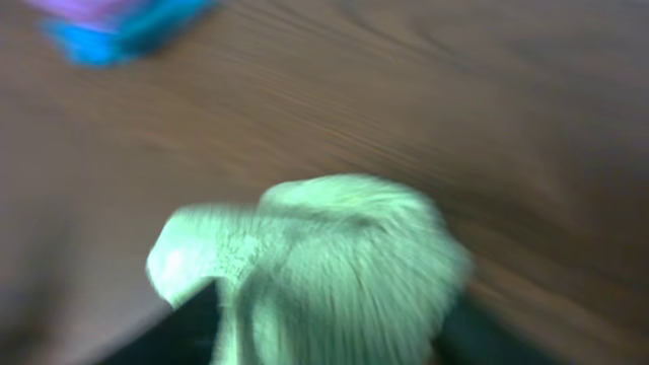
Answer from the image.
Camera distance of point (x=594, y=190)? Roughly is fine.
0.27 meters
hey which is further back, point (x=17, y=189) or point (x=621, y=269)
Point (x=17, y=189)
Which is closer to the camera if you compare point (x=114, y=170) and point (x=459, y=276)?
Point (x=459, y=276)
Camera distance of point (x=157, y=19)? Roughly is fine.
0.37 meters
